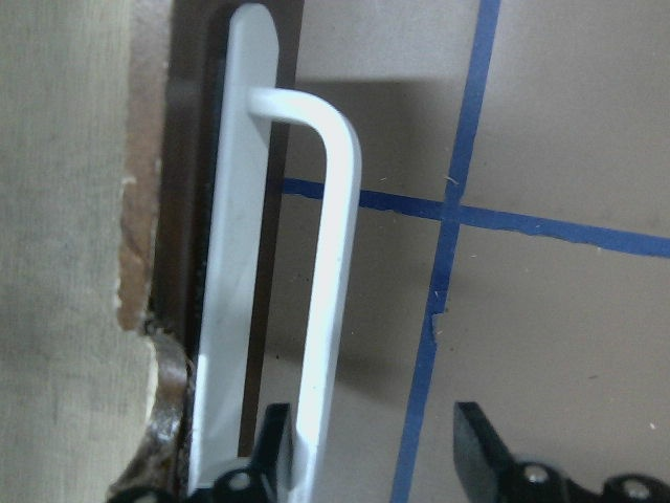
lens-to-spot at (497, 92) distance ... 24.4 cm.
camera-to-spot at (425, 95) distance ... 25.7 cm.
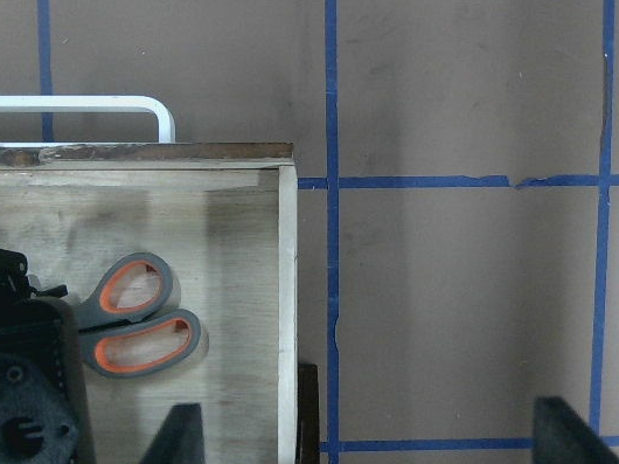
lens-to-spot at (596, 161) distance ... 46.6 cm.
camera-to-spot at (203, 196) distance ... 36.7 cm.
